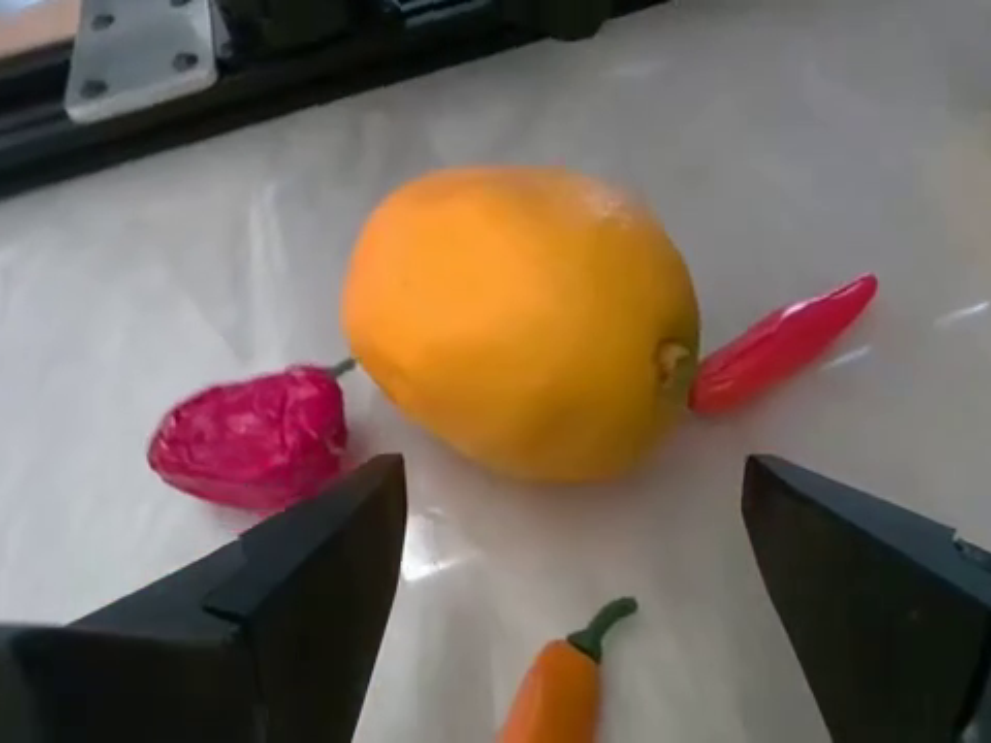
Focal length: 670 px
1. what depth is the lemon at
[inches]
4.1
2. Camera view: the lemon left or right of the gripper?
left
